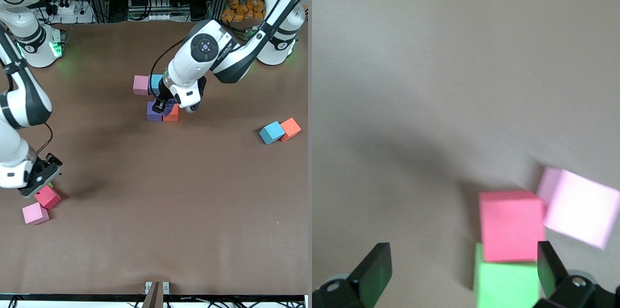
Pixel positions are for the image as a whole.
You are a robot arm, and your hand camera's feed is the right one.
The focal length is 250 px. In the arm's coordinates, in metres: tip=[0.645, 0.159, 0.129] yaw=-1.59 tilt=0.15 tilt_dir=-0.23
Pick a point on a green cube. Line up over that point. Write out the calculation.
Green cube: pixel (506, 283)
Spot straight below the gripper: (467, 207)
Gap right in the image ≈ 0.036 m
Gap up in the image ≈ -0.061 m
Image right, in the arm's axes = (cos(yaw), sin(yaw)) = (cos(-1.59), sin(-1.59)) = (-0.019, -1.000)
Image up, in the arm's axes = (-sin(yaw), cos(yaw)) = (1.000, -0.019)
Move = gap right · image right + gap up · image up = 0.036 · (-0.019, -1.000) + (-0.061) · (1.000, -0.019) = (-0.062, -0.035) m
New position = tip + move = (0.645, 0.159) + (-0.062, -0.035) = (0.583, 0.124) m
Distance to move = √((-0.062)² + (-0.035)²) = 0.071 m
Already lined up (within 0.02 m)? 0.071 ≥ 0.02, so no
